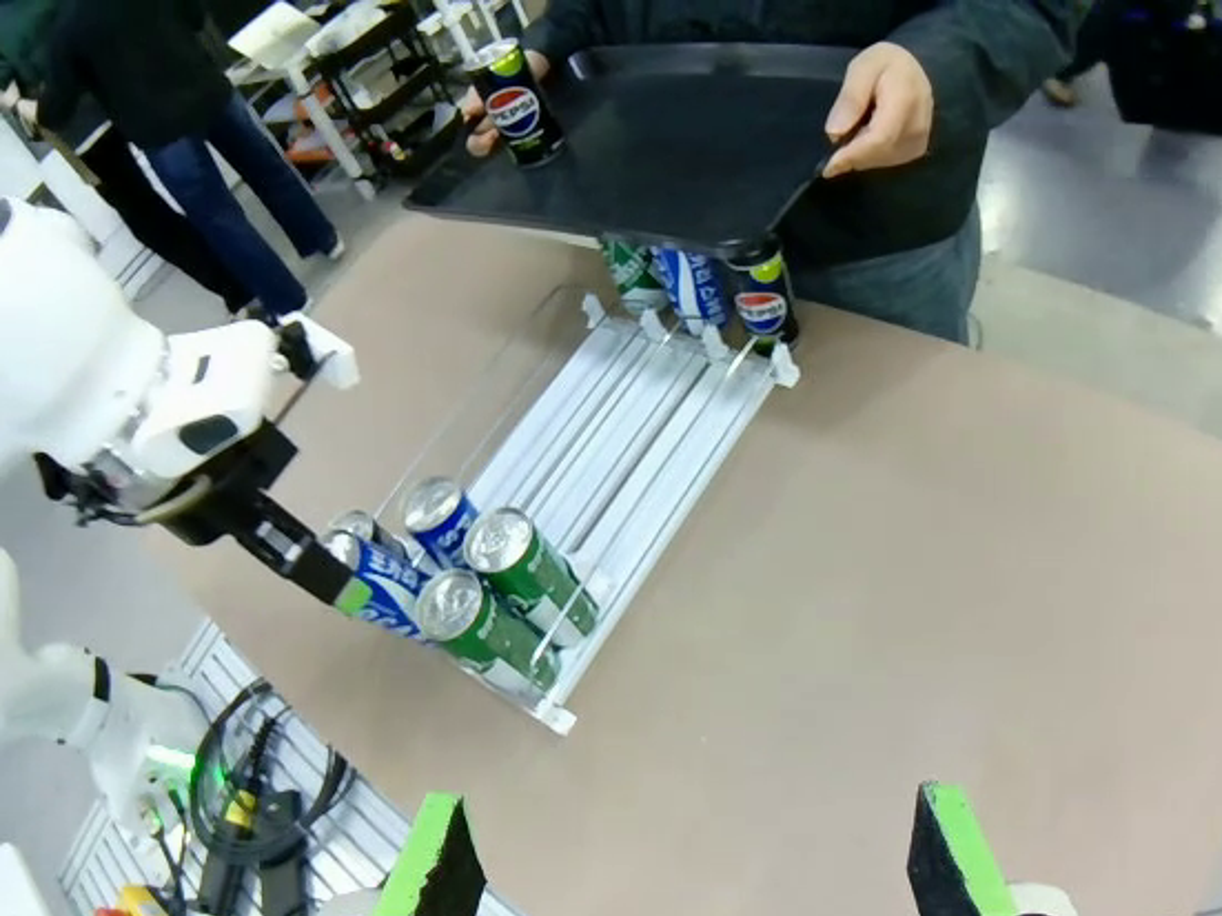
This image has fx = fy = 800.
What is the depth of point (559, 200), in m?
0.592
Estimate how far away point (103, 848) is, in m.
0.841
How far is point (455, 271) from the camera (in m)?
0.942
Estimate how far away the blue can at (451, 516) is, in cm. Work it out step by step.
True span ≈ 4.5 cm
Edges: (421, 543), (469, 502)
Span in pixels = √((469 − 421)² + (543 − 502)²) = 63 px
Depth = focal length × true span ÷ span in pixels = 800 × 4.5 ÷ 63 = 57.1 cm
